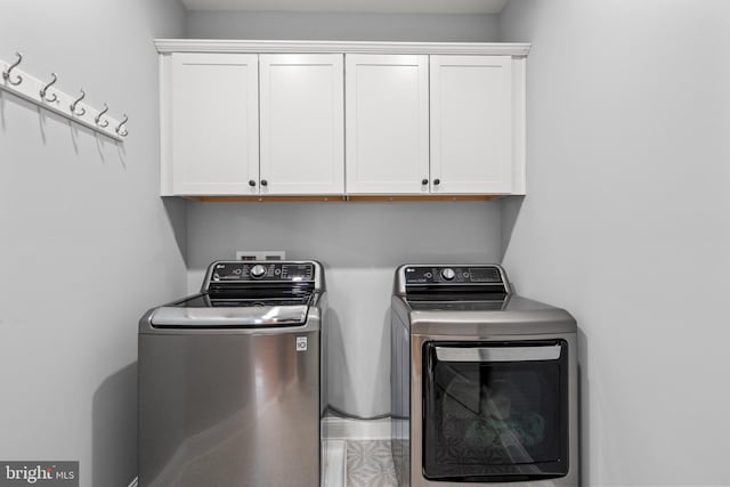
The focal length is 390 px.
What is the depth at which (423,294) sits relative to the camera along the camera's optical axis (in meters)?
2.06

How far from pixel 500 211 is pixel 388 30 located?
1261 millimetres

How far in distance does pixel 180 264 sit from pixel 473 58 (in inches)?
75.4

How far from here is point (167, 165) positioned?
6.37 feet

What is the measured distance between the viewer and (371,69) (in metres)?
1.94

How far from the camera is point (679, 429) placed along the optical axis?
1054mm

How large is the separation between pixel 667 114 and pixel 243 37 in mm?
2119

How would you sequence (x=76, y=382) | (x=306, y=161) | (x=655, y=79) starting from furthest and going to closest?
(x=306, y=161) → (x=76, y=382) → (x=655, y=79)

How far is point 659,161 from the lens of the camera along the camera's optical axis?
3.65 feet

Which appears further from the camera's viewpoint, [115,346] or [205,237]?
[205,237]

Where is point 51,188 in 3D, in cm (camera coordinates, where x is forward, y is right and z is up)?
(122, -99, 17)

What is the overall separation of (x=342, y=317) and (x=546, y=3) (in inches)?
73.9

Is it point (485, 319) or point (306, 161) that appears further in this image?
point (306, 161)

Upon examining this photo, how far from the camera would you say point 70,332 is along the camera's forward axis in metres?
1.29

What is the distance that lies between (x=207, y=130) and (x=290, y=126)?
416mm

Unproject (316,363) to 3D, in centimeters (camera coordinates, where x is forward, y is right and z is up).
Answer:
(145, -18, -45)

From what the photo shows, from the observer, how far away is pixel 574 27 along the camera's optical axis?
5.03 feet

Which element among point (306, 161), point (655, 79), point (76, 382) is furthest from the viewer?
point (306, 161)

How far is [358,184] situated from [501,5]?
1.35 meters

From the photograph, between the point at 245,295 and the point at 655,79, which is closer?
the point at 655,79

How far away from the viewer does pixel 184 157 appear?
193 centimetres

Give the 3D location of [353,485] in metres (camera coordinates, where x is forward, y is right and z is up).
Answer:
(1.85, -0.06, -1.16)

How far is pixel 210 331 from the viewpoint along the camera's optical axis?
4.62 ft
